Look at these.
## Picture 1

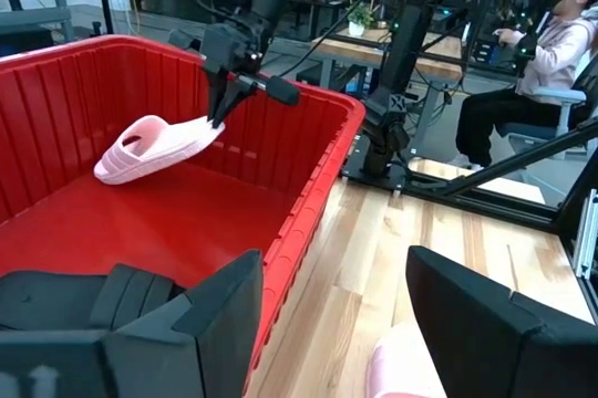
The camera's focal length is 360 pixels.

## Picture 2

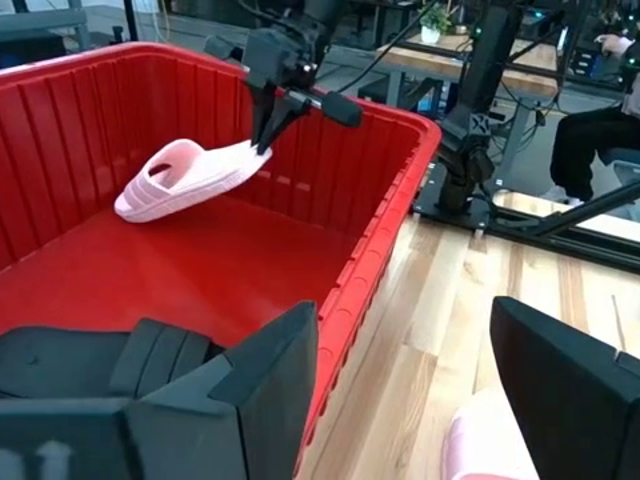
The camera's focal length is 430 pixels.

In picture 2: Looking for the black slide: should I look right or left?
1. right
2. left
2
